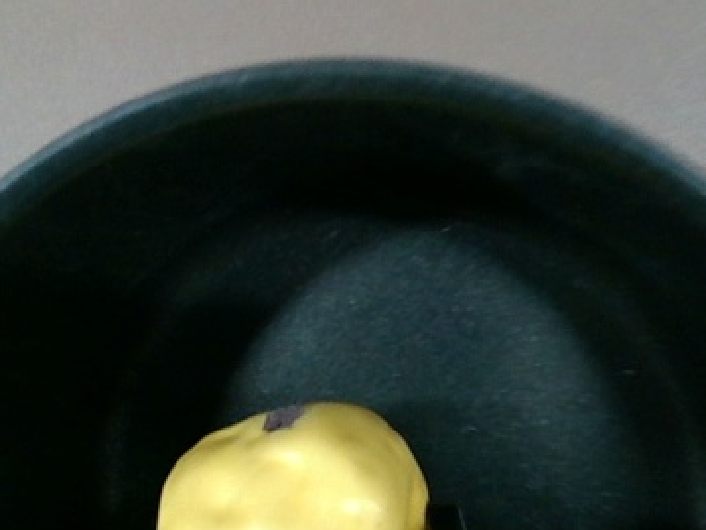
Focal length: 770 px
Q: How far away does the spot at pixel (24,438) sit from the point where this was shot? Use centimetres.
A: approximately 16.1 cm
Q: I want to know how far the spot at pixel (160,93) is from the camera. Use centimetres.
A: approximately 10.5 cm
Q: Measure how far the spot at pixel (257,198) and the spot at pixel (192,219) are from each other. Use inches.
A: approximately 0.6 in
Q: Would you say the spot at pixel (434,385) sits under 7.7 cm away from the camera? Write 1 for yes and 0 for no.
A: 0
